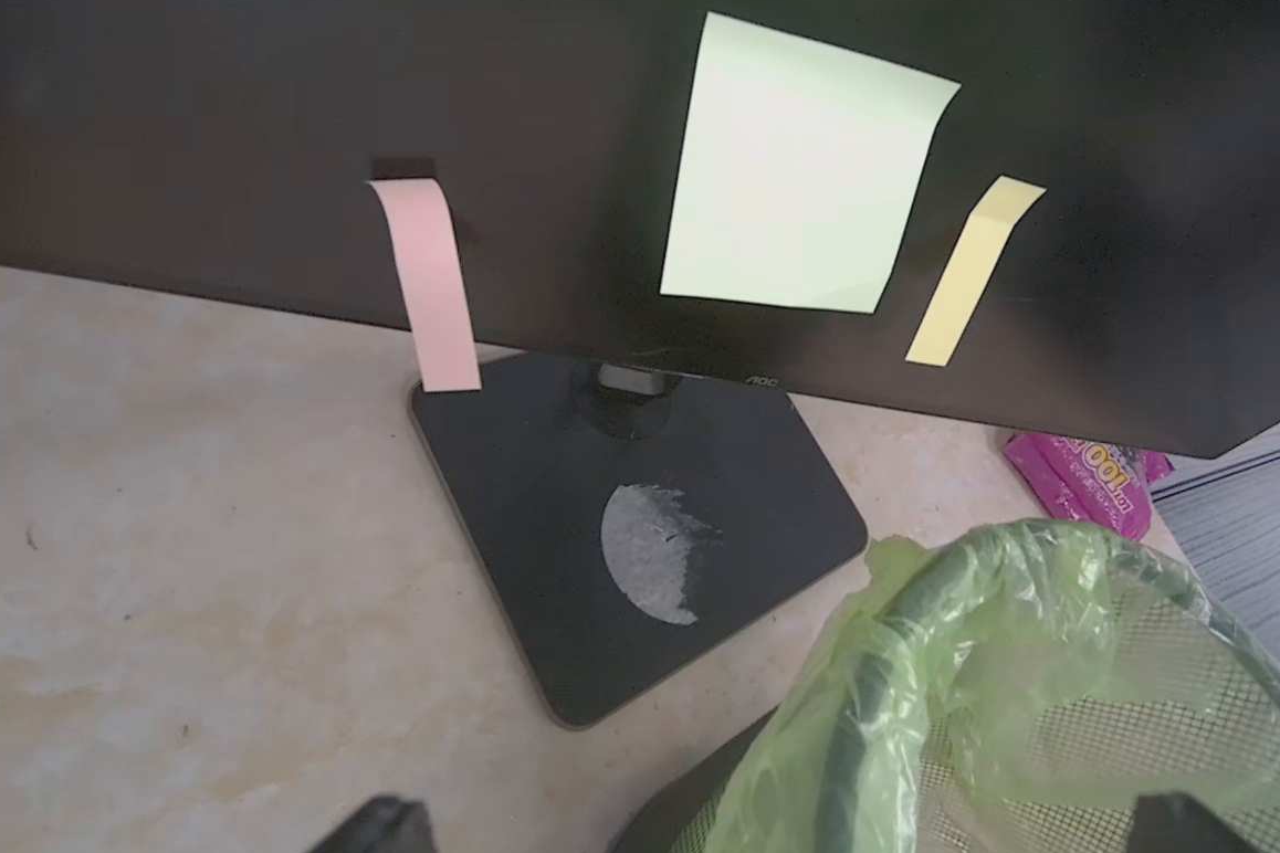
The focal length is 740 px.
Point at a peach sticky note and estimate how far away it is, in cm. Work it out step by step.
Position in the image: (418, 219)
Edges: (405, 179), (459, 390)
Apparent size = sqrt((459 - 405)^2 + (390 - 179)^2) = 218 px
Real size ≈ 6.9 cm
Depth = focal length * real size / apparent size = 740 * 6.9 / 218 = 23.4 cm
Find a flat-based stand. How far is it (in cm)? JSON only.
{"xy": [654, 504], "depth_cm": 45.8}
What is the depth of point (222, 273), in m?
0.244
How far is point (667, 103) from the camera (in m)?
0.208
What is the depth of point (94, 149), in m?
0.200
